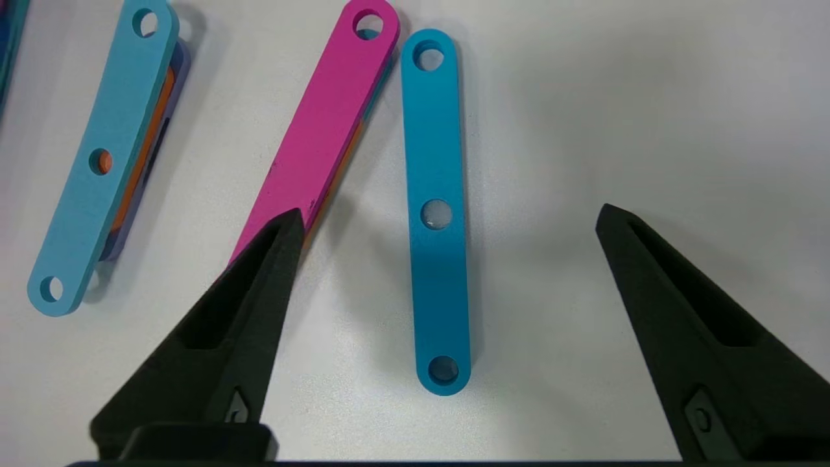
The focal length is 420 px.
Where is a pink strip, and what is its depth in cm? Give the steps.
Location: (353, 60)
Edges: (291, 123), (346, 148)
Apparent size = sqrt((346 - 291)^2 + (148 - 123)^2) = 60 px
Physical size: about 2.0 cm
Distance from the camera = focal length * physical size / apparent size = 420 * 2.0 / 60 = 14.0 cm
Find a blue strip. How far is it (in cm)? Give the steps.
Location: (430, 86)
Edges: (427, 29), (446, 395)
Apparent size = sqrt((446 - 427)^2 + (395 - 29)^2) = 366 px
Physical size: about 11.6 cm
Distance from the camera = focal length * physical size / apparent size = 420 * 11.6 / 366 = 13.3 cm
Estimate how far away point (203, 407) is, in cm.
7.0
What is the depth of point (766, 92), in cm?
12.7
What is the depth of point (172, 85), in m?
0.150
